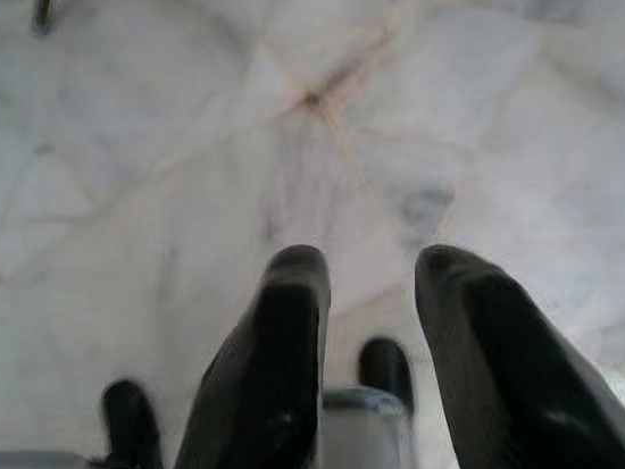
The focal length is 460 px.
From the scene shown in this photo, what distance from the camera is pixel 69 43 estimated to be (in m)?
0.837

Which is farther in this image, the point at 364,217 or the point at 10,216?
the point at 10,216

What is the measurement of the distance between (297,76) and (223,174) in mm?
198

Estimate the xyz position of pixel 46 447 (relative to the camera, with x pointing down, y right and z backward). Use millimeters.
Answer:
(317, -396, -682)

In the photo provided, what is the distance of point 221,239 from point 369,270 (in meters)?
0.230

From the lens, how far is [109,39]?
2.727ft

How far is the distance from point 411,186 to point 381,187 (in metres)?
0.044

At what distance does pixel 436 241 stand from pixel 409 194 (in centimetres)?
7.8

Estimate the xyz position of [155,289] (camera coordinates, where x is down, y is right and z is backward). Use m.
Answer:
(0.083, -0.241, -0.702)

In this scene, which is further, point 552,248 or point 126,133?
point 126,133

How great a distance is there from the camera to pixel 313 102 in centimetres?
72.0

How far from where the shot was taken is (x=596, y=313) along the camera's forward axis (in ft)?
1.998

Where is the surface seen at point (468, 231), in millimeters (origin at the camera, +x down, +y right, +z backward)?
(-6, 220, -647)

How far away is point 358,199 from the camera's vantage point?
67.7cm

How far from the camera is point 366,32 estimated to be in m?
0.732

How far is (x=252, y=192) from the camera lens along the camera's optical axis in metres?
0.706

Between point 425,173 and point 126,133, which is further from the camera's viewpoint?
point 126,133

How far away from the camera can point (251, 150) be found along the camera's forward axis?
0.723 m

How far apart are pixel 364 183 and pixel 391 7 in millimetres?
302

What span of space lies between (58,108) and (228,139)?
0.344 m

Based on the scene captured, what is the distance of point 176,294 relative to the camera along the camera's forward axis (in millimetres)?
695
